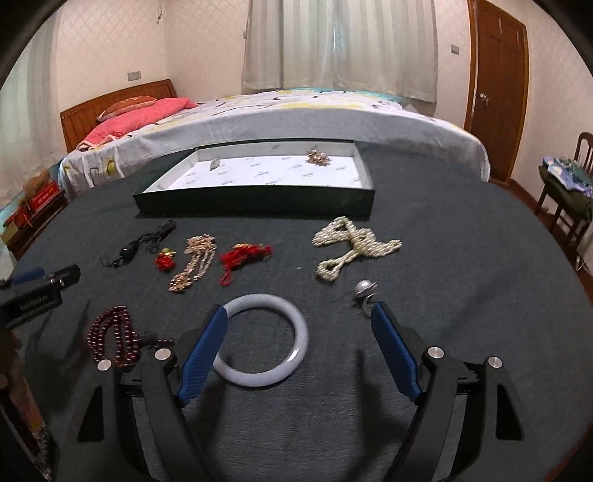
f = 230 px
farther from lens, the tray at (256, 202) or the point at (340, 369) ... The tray at (256, 202).
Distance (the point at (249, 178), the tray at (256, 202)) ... 10.9cm.
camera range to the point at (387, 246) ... 20.2cm.
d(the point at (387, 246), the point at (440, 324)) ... 8.9cm.
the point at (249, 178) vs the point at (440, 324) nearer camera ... The point at (440, 324).
